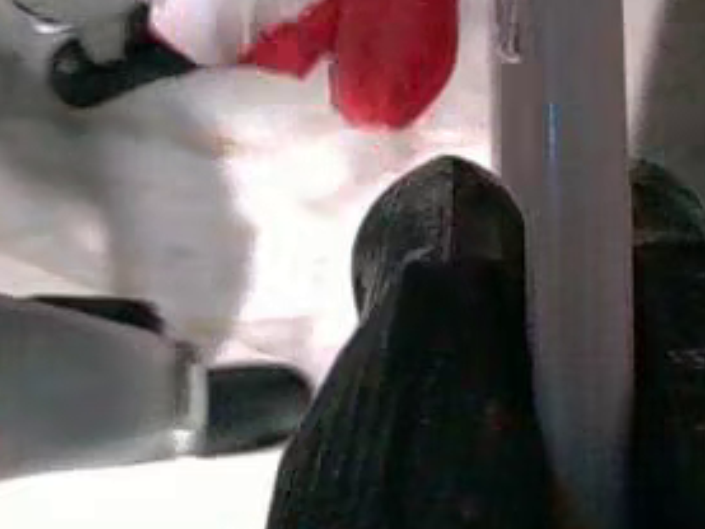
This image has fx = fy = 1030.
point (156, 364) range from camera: 0.50 metres.
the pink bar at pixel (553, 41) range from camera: 0.06 metres.
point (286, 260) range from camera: 0.82 metres.
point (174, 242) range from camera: 0.83 metres.
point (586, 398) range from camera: 0.06 metres.
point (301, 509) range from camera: 0.06 metres.
